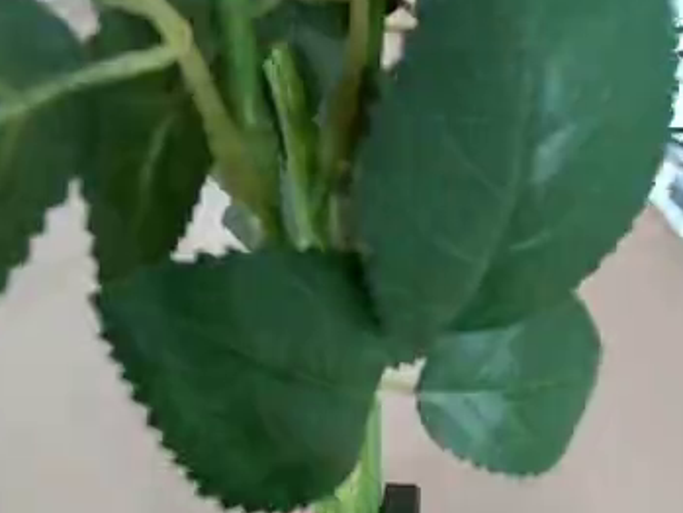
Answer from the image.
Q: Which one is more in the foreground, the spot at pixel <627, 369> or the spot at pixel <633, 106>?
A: The spot at pixel <633, 106>, by the look of it.
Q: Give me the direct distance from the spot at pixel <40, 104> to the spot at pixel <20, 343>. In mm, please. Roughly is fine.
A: My estimate is 540 millimeters.
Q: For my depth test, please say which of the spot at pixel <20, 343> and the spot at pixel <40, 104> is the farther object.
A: I think the spot at pixel <20, 343>.
